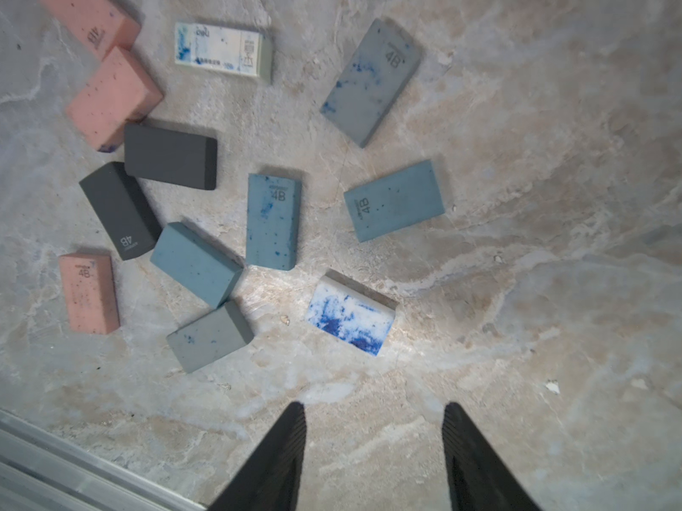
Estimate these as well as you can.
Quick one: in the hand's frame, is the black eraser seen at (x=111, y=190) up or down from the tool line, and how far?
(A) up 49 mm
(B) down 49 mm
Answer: (A) up 49 mm
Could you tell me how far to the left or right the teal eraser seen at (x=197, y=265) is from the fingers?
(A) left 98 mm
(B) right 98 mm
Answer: (A) left 98 mm
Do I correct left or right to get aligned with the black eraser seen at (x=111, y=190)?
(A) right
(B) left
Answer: (B) left
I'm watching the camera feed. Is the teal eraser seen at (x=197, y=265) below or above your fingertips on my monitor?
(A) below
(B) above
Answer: (B) above
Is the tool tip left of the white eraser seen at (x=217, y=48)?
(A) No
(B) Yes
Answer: (A) No
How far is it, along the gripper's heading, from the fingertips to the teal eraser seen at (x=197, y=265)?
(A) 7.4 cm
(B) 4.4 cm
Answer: (A) 7.4 cm
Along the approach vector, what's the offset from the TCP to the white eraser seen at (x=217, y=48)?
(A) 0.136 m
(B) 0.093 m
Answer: (B) 0.093 m
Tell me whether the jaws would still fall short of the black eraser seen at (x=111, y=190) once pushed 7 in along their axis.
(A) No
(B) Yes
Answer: (A) No
